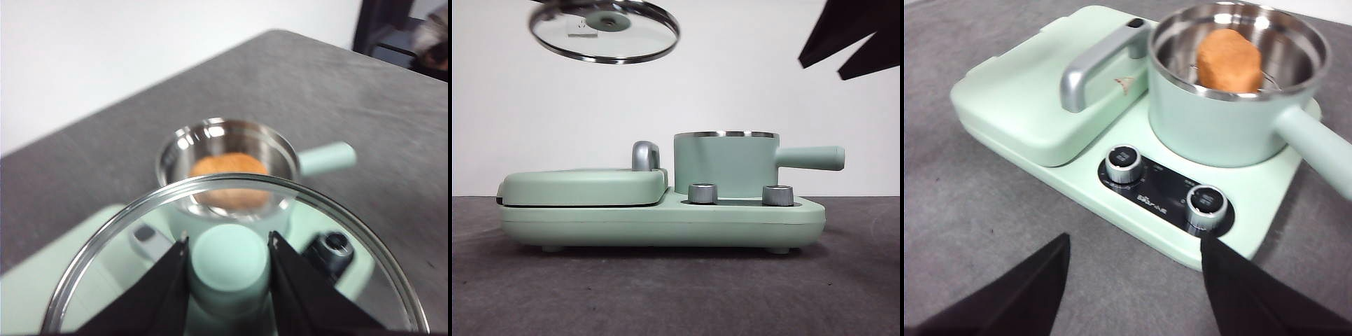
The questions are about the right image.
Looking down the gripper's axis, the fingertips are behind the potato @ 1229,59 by 7.4 inches.
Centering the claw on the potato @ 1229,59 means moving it 3.3 inches right and 2.4 inches up.
